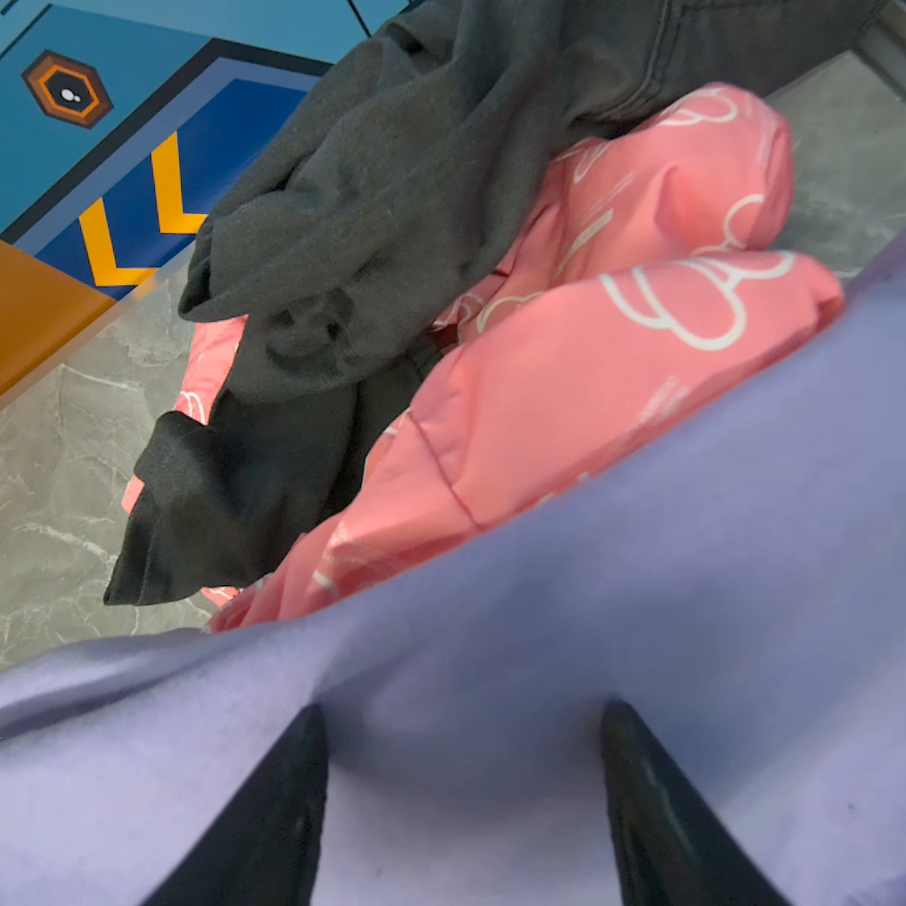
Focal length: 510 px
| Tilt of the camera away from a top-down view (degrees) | 27 deg |
